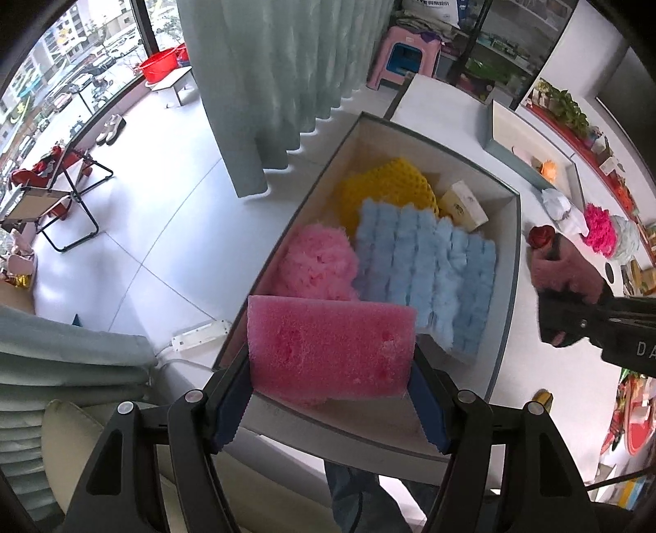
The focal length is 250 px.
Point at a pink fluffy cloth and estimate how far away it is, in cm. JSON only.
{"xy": [317, 267], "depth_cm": 18.5}
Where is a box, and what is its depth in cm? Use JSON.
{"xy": [509, 132], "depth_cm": 39.3}
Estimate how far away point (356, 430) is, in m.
0.162
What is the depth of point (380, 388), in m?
0.097
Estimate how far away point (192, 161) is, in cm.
97.3
